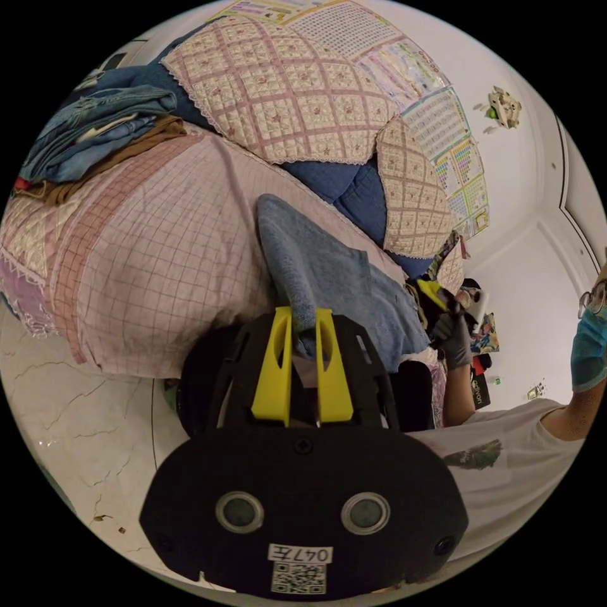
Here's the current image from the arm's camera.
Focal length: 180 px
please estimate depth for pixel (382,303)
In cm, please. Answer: Somewhere near 77.4 centimetres.
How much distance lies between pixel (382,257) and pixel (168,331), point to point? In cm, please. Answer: About 146.5 centimetres apart.
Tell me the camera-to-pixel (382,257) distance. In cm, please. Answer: It's about 134.0 centimetres away.
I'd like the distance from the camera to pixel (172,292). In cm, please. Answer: Roughly 25.4 centimetres from the viewpoint.
